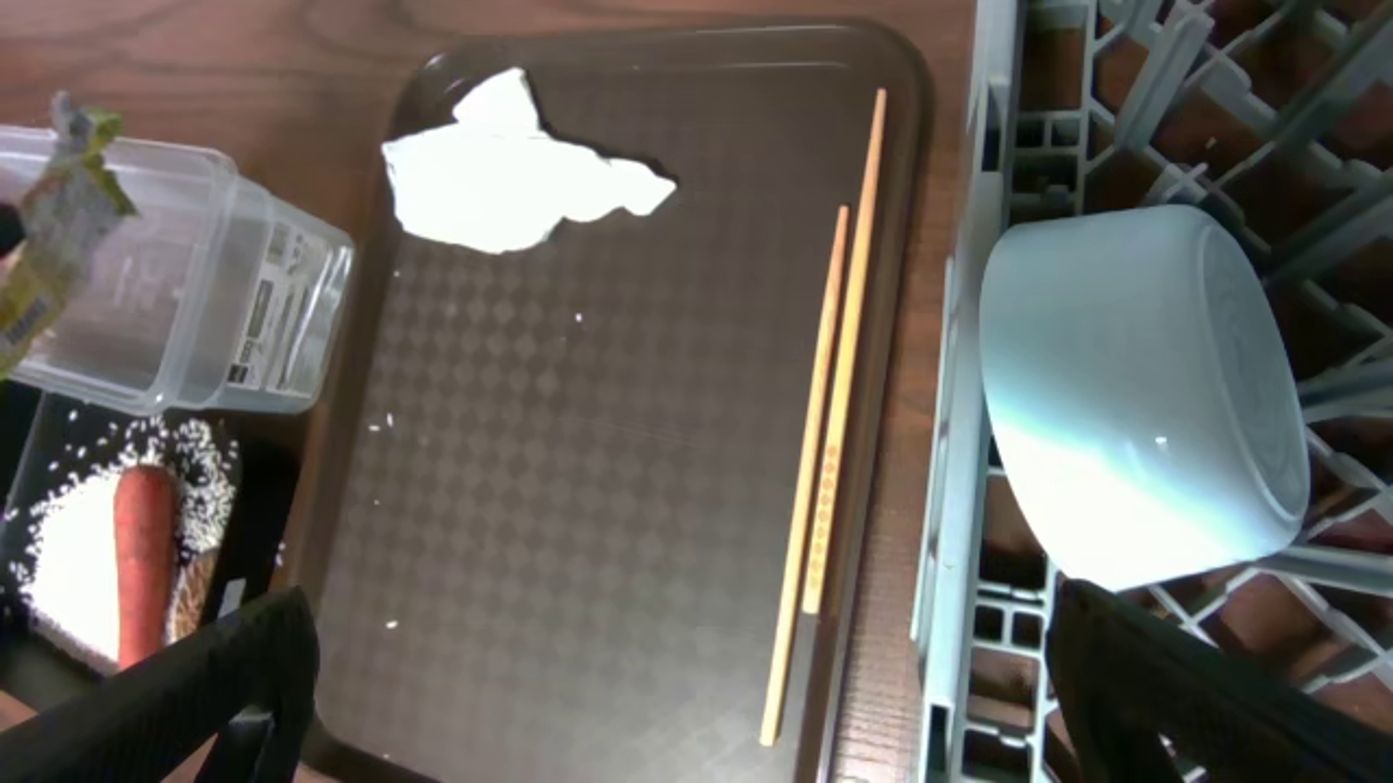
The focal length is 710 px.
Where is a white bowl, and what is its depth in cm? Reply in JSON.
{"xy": [1143, 409], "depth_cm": 17.0}
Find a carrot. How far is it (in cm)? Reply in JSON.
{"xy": [146, 486], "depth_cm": 42.1}
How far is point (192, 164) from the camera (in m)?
0.353
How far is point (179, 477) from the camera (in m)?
0.444
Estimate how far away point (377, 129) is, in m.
0.437
